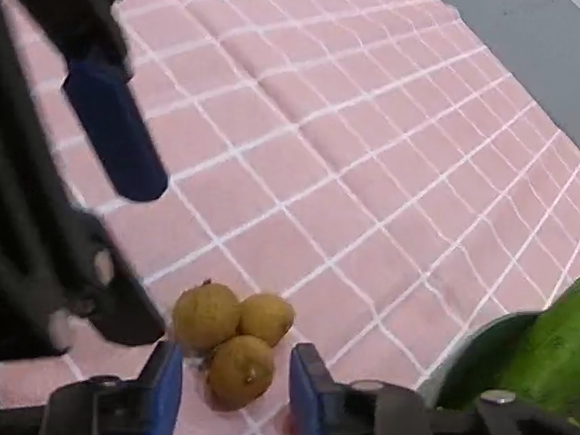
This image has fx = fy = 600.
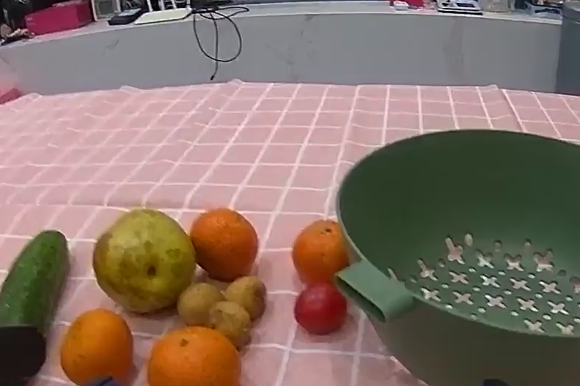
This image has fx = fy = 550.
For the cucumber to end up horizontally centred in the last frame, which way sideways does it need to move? right
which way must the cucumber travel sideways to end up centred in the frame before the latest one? left
